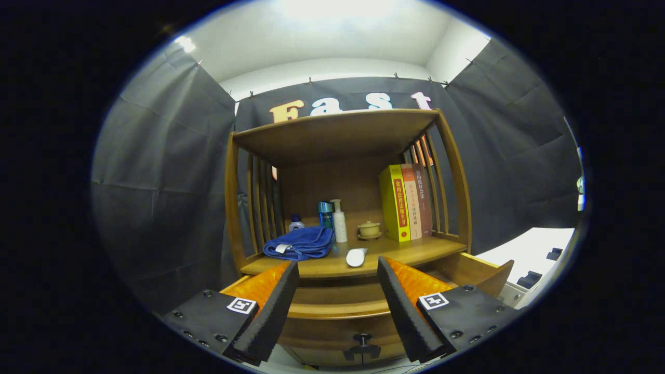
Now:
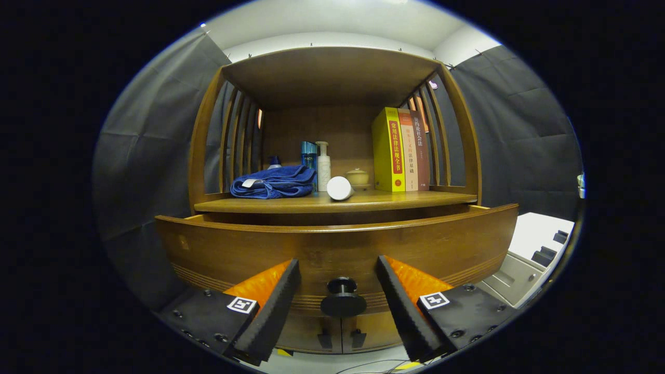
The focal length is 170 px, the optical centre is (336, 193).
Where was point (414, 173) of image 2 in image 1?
[417, 224]
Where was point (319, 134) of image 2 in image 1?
[331, 189]
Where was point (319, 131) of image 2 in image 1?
[331, 185]
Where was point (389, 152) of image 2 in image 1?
[395, 209]
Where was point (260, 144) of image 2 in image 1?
[279, 198]
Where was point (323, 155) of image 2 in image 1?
[337, 211]
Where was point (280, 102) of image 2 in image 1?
[291, 160]
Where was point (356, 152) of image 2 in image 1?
[366, 204]
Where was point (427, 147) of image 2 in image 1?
[428, 194]
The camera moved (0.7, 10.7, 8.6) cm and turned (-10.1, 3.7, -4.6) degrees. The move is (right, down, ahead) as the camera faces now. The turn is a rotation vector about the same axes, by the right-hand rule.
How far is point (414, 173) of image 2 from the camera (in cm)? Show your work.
Same point in image 1: (417, 224)
Lens distortion: too large to triangulate
Estimated depth ≈ 43.6 cm
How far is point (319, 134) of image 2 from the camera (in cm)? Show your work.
Same point in image 1: (331, 189)
Lens distortion: too large to triangulate
Estimated depth ≈ 59.3 cm
